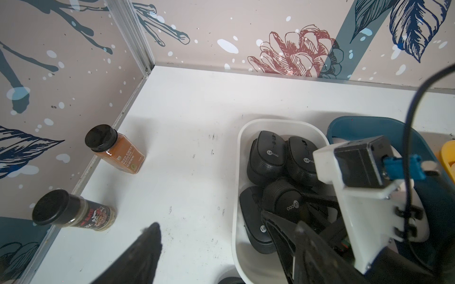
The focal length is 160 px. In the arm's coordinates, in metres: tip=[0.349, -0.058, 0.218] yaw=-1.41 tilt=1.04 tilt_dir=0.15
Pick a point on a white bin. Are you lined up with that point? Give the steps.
White bin: at (259, 269)
Going straight down, the gripper lands at: (226, 241)
Gap right in the image ~ 0.052 m
Gap up in the image ~ -0.036 m
Image right, in the arm's axes = (cos(yaw), sin(yaw)) = (cos(-1.41), sin(-1.41)) = (0.160, -0.987)
Image up, in the arm's axes = (-sin(yaw), cos(yaw)) = (0.987, 0.160)
Move = gap right * image right + gap up * image up = 0.052 * (0.160, -0.987) + (-0.036) * (0.987, 0.160) = (-0.027, -0.057) m
New position = tip + move = (0.349, -0.058) + (-0.027, -0.057) = (0.322, -0.115) m
Length of the move = sqrt((-0.027)**2 + (-0.057)**2) = 0.063 m
Lined up (within 0.02 m)? 0.063 >= 0.02, so no
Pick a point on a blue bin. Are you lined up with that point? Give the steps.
Blue bin: at (348, 127)
Going straight down, the gripper lands at: (226, 241)
Gap right in the image ~ 0.249 m
Gap up in the image ~ 0.182 m
Image right, in the arm's axes = (cos(yaw), sin(yaw)) = (cos(-1.41), sin(-1.41)) = (0.160, -0.987)
Image up, in the arm's axes = (-sin(yaw), cos(yaw)) = (0.987, 0.160)
Move = gap right * image right + gap up * image up = 0.249 * (0.160, -0.987) + 0.182 * (0.987, 0.160) = (0.219, -0.217) m
New position = tip + move = (0.349, -0.058) + (0.219, -0.217) = (0.568, -0.275) m
Length of the move = sqrt(0.219**2 + (-0.217)**2) = 0.308 m
Lined up (within 0.02 m)? 0.308 >= 0.02, so no
